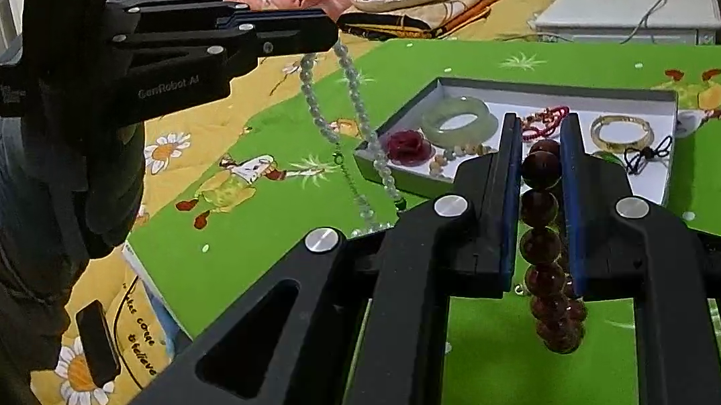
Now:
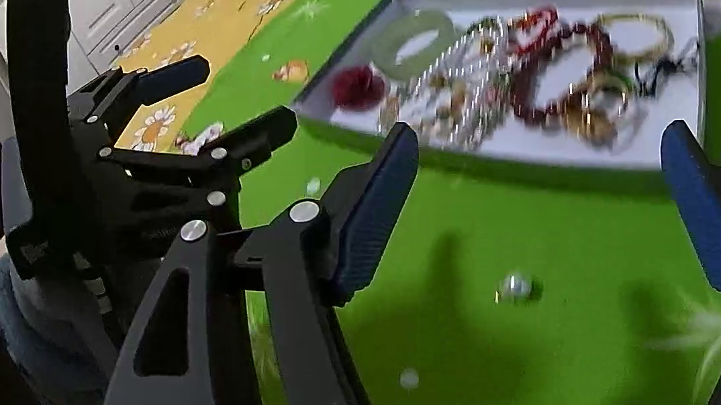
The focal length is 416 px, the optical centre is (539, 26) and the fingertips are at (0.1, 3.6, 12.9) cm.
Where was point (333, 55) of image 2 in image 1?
[390, 119]
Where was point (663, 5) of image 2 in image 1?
[648, 111]
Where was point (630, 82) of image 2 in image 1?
[619, 162]
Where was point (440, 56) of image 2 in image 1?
[476, 133]
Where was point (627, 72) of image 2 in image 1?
[618, 156]
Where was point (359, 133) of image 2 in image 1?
[417, 177]
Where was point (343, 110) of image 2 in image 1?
[394, 162]
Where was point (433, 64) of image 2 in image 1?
[470, 138]
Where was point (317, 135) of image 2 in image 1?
[374, 178]
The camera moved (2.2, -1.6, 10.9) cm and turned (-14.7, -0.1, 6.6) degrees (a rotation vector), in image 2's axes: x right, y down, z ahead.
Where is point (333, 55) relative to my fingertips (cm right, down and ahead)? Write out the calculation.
In image 1: (390, 119)
Lens distortion: too large to triangulate
Depth by eye ~ 32.6 cm
Right of the camera ~ -17.8 cm
Down from the camera ~ 2.5 cm
From the fingertips = (right, down, depth) - fingertips = (-17.8, 2.5, 32.6) - (0.1, 3.6, 12.9) = (-17.9, -1.1, 19.7) cm
Between the fingers? no
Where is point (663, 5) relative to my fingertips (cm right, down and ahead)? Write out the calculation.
In image 1: (648, 111)
Lens distortion: too large to triangulate
Depth by eye ~ 31.6 cm
Right of the camera ~ 9.7 cm
Down from the camera ~ -1.7 cm
From the fingertips = (right, down, depth) - fingertips = (9.7, -1.7, 31.6) - (0.1, 3.6, 12.9) = (9.6, -5.3, 18.7) cm
Between the fingers? no
